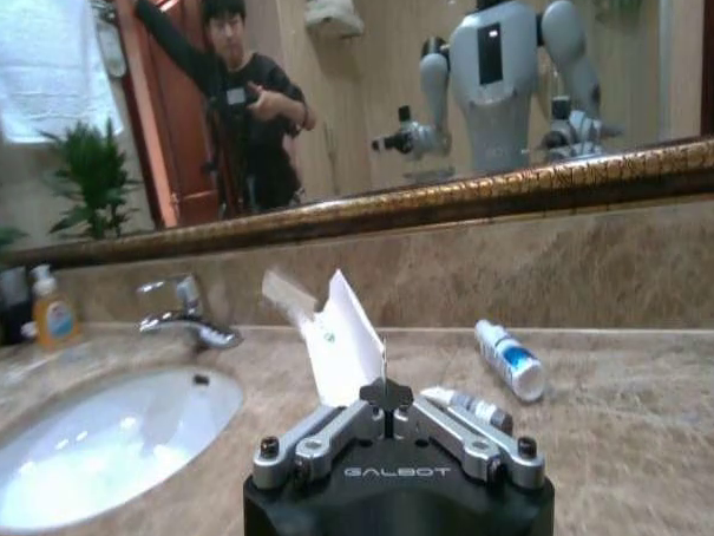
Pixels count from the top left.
Q: Between the surface at (156, 502) and the orange-liquid soap bottle @ (52, 314), which is further from where the shot was taken?
A: orange-liquid soap bottle @ (52, 314)
Q: Which of the chrome tap @ (181, 312) and the surface at (561, 71) is at the greater distance from the camera?
A: surface at (561, 71)
Q: What is the distance between the camera and the surface at (192, 136) (feet)?
A: 8.1
Q: How far does the camera sit from the surface at (312, 32) (feet)?
A: 8.6
Q: Which of the surface at (165, 95) and the surface at (37, 233) is at the greater distance from the camera?
A: surface at (165, 95)
Q: How far off is the surface at (255, 86) from whoever took this picture (feet)?
A: 5.7
